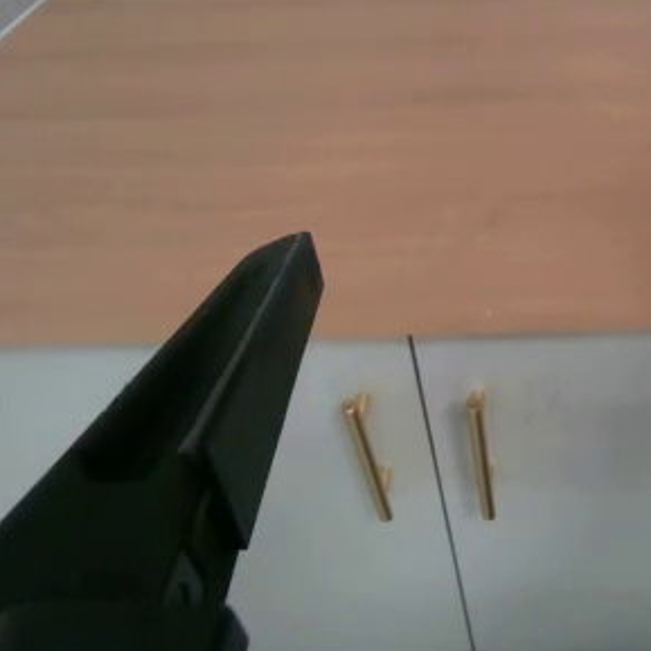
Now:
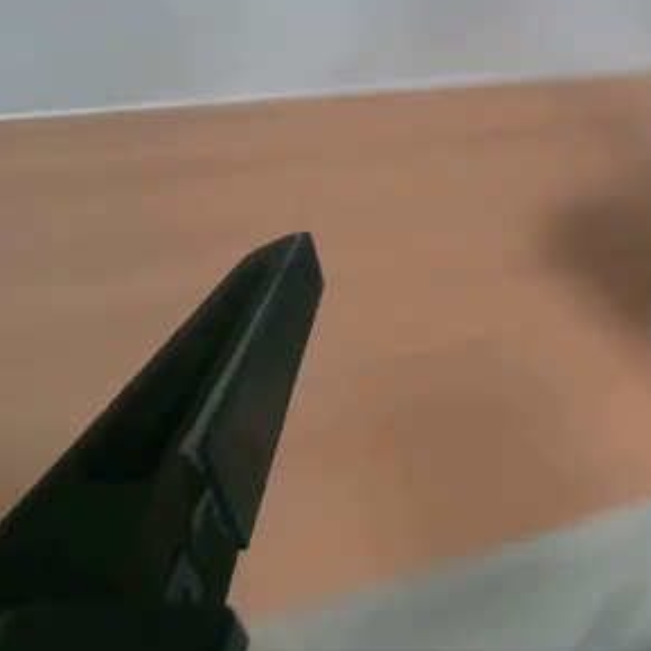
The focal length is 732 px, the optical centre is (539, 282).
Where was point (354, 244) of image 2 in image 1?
[645, 57]
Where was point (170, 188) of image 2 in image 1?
[477, 9]
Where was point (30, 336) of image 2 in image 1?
[343, 94]
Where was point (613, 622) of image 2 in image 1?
out of view
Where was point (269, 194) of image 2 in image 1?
[566, 19]
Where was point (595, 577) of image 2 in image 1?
out of view
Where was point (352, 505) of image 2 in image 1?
[615, 249]
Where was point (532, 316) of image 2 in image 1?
out of view
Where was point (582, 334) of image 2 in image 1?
out of view
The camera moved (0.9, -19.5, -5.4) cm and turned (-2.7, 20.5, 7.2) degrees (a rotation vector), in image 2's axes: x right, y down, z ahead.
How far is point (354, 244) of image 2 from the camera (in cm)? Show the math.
Match in image 1: (645, 57)
Lens distortion: small
Corrected for the turn = (645, 57) rotated by (2.7, -20.5, -7.2) degrees = (347, 18)
Parallax in y = 18 - 244 = -226 px
Pixels from centre = 18 - 282 = -264 px
Depth = (focal length * move down - pixels from centre * move ahead) / parallax = (732 * (-19.5) - (-264) * (-5.4)) / (-226) = (-14274 - 1425.6) / (-226) = -15699.6 / (-226) = 69.5 cm
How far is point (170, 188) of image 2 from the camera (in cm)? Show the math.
Match in image 1: (477, 9)
Lens distortion: small
Corrected for the turn = (477, 9) rotated by (2.7, -20.5, -7.2) degrees = (146, -36)
Parallax in y = -36 - 188 = -224 px
Pixels from centre = -36 - 282 = -318 px
Depth = (focal length * move down - pixels from centre * move ahead) / parallax = (732 * (-19.5) - (-318) * (-5.4)) / (-224) = (-14274 - 1717.2) / (-224) = -15991.2 / (-224) = 71.4 cm
